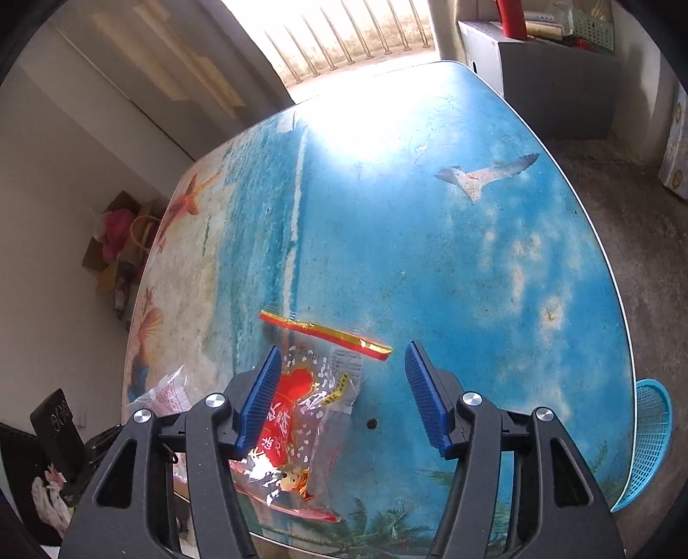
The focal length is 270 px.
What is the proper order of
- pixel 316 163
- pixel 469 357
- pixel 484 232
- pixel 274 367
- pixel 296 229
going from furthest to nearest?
1. pixel 316 163
2. pixel 296 229
3. pixel 484 232
4. pixel 469 357
5. pixel 274 367

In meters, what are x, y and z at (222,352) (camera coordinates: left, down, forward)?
(0.112, 0.064, 0.227)

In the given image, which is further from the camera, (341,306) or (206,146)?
(206,146)

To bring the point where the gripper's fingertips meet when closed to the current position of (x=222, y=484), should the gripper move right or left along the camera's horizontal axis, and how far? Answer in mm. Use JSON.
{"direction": "left", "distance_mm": 28}

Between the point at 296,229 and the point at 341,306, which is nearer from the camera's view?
the point at 341,306

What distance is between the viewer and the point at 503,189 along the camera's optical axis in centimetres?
17.8

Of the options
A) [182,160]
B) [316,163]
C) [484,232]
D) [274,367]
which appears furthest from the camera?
[182,160]

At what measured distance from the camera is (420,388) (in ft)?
0.296

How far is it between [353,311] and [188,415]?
5.55 inches

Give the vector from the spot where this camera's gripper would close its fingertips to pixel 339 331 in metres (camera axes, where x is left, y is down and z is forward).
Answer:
(0.002, -0.003, 0.057)

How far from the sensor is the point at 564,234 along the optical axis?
14.4 cm

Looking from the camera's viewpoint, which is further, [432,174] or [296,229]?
[296,229]

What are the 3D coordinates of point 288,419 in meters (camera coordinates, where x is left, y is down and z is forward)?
(0.033, 0.085, 0.149)

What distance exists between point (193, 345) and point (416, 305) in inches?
8.98

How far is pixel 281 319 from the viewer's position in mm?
210

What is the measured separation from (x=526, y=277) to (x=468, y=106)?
217 mm

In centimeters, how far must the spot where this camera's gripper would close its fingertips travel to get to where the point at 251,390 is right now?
5.7

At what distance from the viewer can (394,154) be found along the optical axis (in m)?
0.238

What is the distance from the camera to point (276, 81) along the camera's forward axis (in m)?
0.737

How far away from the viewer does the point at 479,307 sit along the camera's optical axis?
0.156m

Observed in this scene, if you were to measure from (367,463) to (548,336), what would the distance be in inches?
5.63

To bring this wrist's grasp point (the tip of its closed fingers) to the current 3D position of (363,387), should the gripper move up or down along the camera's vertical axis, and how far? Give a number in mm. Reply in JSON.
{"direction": "down", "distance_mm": 32}

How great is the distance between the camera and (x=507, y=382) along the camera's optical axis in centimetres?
13.1

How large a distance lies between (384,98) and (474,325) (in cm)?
31.3

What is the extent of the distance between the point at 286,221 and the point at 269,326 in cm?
10.7

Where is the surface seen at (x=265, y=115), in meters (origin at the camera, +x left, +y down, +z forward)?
(0.314, -0.697, 0.898)

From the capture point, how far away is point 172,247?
354 mm
